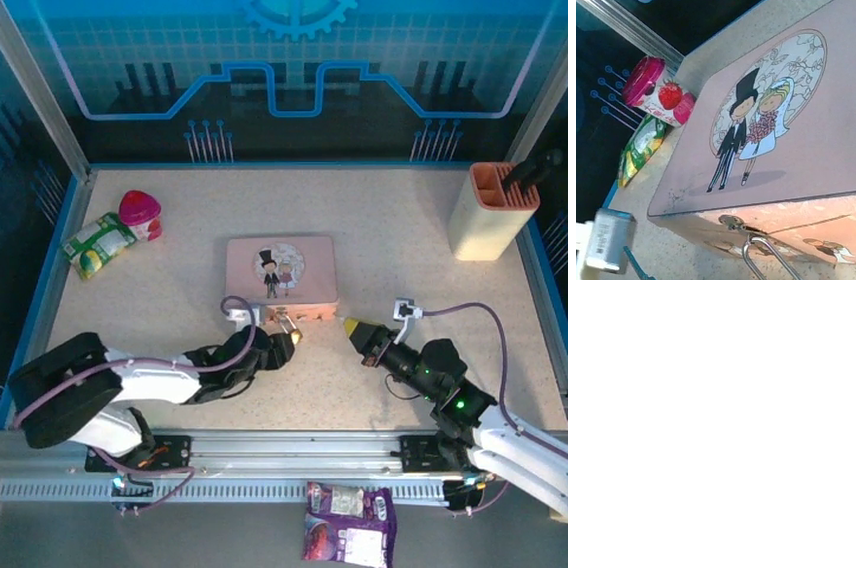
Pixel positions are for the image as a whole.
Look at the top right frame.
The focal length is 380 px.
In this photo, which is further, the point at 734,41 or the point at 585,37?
the point at 585,37

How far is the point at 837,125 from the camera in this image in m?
0.22

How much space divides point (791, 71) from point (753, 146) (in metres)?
0.07

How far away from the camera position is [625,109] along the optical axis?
0.88 metres

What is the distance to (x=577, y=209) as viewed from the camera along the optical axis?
0.77 metres

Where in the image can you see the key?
[643,275]

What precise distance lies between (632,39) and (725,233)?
0.73 meters

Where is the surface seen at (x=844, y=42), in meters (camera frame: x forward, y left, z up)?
(0.263, -0.080, 0.062)

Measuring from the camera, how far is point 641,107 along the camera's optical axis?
0.63 metres

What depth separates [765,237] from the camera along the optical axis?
0.869 feet

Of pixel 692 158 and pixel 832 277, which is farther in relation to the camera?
pixel 692 158

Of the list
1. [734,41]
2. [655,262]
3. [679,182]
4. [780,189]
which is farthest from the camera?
[734,41]

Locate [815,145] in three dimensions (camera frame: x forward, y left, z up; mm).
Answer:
(224, -55, -3)

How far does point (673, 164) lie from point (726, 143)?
8.0 centimetres

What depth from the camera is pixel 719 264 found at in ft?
1.20

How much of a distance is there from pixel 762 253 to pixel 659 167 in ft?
1.17

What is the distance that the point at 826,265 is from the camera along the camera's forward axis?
277 mm

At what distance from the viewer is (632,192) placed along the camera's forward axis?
67.7 centimetres
